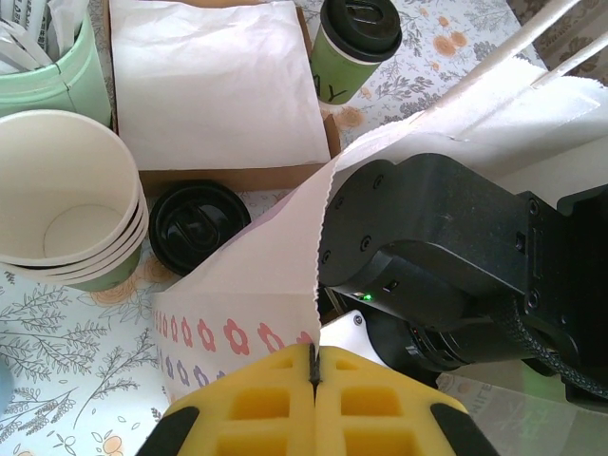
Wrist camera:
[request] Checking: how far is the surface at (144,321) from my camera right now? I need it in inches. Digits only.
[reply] 12.8
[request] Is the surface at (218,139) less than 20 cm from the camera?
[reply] Nope
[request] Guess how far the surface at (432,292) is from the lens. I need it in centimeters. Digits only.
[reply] 13.9
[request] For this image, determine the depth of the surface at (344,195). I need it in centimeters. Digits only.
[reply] 15.6
